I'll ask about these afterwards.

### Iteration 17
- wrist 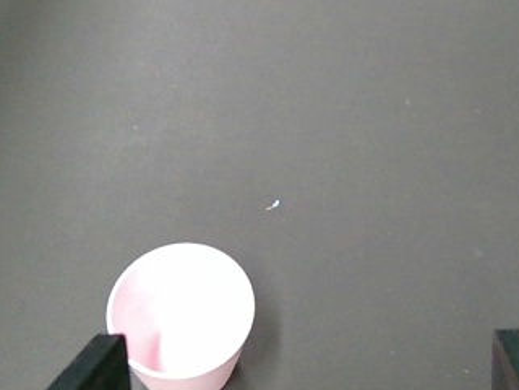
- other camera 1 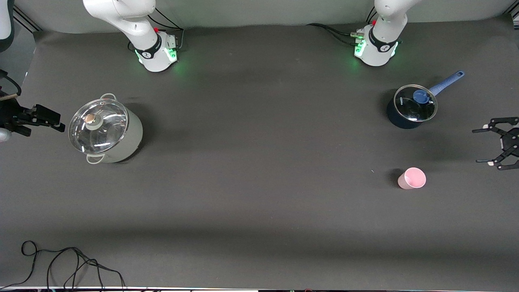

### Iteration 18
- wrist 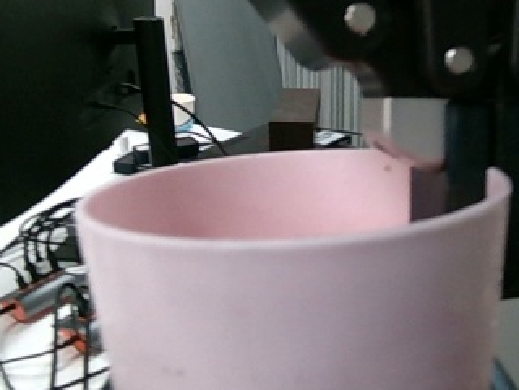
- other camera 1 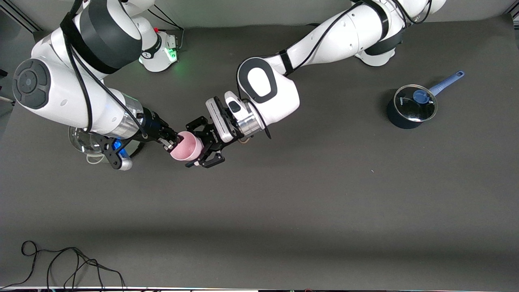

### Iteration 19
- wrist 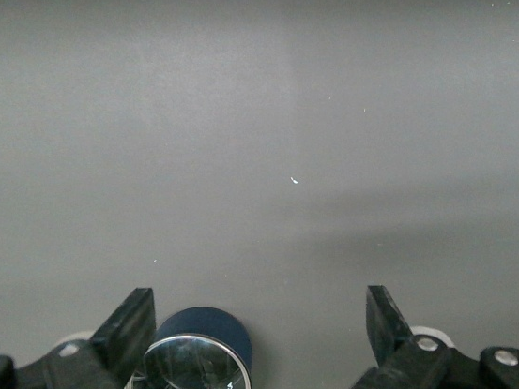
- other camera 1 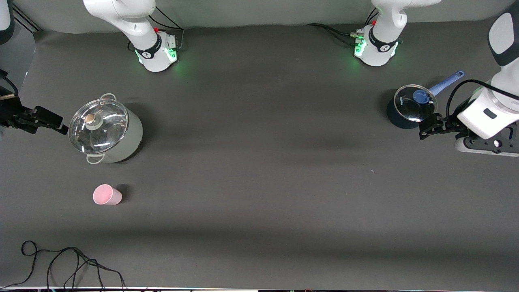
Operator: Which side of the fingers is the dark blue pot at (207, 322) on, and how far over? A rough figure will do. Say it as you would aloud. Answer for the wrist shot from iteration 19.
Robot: left by ten centimetres
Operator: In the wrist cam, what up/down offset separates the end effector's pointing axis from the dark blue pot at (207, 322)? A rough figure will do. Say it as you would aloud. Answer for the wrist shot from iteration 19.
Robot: down by nineteen centimetres
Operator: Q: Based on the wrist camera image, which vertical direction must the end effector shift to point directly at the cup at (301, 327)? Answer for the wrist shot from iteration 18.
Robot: up
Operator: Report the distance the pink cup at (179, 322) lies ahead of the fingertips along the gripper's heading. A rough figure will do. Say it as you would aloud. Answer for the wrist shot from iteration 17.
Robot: twenty-three centimetres
